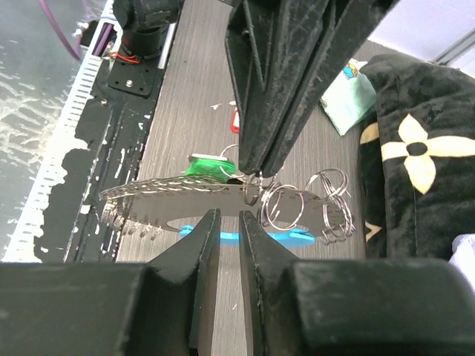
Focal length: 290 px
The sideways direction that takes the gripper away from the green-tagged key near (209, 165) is right.
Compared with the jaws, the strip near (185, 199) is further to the left in the image.
